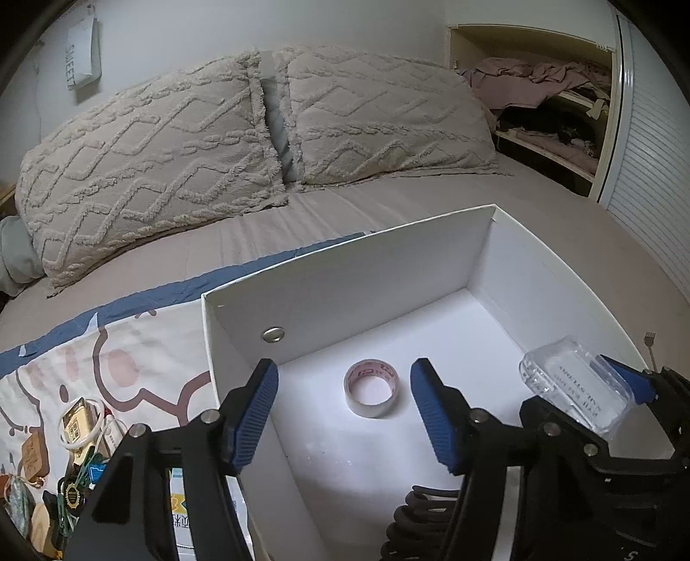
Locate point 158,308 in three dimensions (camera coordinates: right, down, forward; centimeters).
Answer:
(-19.6, 1.3, 23.4)

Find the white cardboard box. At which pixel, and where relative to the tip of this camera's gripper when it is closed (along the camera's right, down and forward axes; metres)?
(345, 276), offset (0.003, -0.050, 0.073)

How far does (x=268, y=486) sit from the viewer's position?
103 millimetres

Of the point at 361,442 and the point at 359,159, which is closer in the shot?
the point at 361,442

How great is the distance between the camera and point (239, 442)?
67 millimetres

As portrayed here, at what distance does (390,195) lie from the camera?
530 mm

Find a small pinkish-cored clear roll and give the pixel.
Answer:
(371, 389)

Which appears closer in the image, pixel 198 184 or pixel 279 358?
pixel 279 358

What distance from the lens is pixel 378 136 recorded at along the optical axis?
20.91 inches

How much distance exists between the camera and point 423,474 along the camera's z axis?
16.6cm

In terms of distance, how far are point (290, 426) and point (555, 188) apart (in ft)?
3.230

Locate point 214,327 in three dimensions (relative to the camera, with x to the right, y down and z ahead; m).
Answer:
(-0.080, 0.019, 0.152)

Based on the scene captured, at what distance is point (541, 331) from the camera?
204 mm

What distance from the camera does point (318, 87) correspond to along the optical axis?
0.445 meters

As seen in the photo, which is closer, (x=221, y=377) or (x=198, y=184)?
(x=221, y=377)

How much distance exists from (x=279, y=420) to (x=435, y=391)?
0.161 meters

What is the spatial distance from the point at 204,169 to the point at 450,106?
2.223ft

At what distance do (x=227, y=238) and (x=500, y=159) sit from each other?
0.948 meters

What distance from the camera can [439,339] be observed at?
9.99 inches
